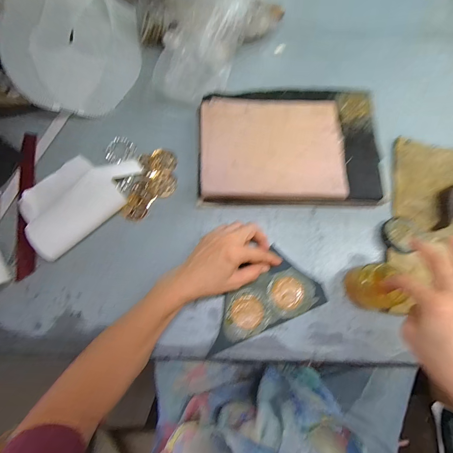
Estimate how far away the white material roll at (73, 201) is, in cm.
39.1
